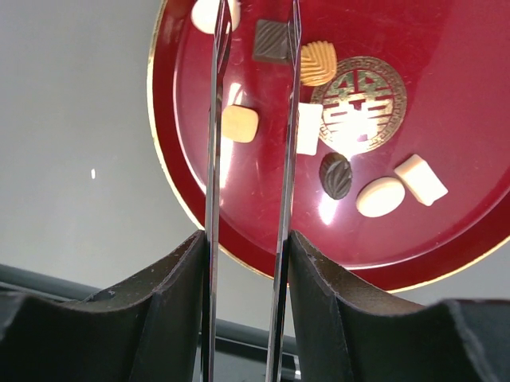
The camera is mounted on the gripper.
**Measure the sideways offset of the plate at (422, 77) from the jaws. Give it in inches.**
Right 5.0 inches

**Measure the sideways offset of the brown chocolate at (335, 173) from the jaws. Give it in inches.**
Right 2.6 inches

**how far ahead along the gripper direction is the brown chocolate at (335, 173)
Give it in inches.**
Roughly 3.3 inches

